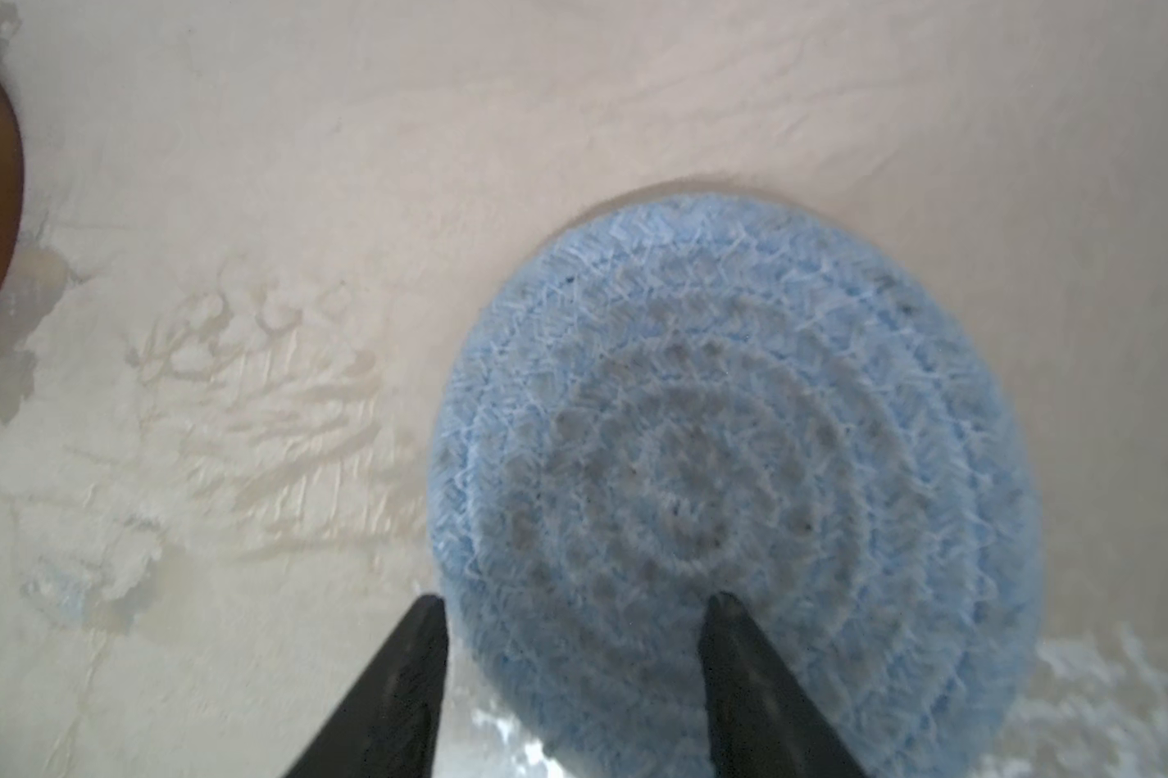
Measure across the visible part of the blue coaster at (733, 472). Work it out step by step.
True size ≈ 10.9 cm
Edges: (427, 509), (1036, 499)
Apparent size = √((1036 − 427)² + (509 − 499)²) = 609 px
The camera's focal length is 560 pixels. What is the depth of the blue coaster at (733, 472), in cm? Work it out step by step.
Depth = focal length × true size ÷ apparent size = 560 × 10.9 ÷ 609 = 10.0 cm
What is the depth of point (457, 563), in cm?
11.2
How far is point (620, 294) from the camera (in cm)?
10.8
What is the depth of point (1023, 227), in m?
0.098
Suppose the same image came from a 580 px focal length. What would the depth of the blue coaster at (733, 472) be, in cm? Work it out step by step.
Depth = focal length × true size ÷ apparent size = 580 × 10.9 ÷ 609 = 10.4 cm
